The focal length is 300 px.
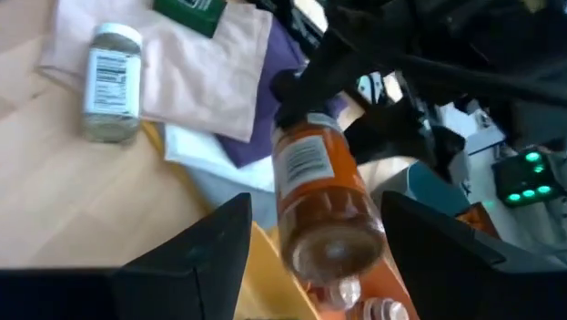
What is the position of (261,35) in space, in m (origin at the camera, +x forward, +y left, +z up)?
(0.437, 0.032, 0.184)

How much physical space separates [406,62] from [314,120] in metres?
0.054

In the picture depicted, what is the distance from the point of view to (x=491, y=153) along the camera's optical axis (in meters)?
3.527

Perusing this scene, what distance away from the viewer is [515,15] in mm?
145

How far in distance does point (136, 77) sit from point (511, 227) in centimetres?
364.0

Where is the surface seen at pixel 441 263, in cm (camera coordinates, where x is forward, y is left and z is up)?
(7.1, -3.8, -2.5)

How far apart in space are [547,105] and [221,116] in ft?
0.942

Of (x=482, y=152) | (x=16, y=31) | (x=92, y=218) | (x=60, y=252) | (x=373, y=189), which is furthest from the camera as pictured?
(x=482, y=152)

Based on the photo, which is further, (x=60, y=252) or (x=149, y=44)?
(x=149, y=44)

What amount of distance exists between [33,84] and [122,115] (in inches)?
3.82

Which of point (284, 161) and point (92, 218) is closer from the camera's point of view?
point (284, 161)

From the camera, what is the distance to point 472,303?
0.061m

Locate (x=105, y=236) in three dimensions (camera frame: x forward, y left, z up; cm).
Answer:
(25.2, 15.2, -6.5)

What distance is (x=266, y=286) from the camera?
286 millimetres

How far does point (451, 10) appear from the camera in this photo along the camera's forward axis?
145 mm

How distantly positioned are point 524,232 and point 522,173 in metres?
0.610

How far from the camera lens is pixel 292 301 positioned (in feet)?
0.886

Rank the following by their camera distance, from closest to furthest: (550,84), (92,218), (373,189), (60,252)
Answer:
(550,84)
(60,252)
(92,218)
(373,189)

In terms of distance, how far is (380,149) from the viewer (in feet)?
0.626

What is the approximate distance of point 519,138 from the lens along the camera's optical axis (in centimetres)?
13.6

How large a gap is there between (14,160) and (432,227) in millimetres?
304

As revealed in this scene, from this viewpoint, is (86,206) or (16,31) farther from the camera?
(16,31)

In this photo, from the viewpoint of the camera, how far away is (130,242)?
261 mm
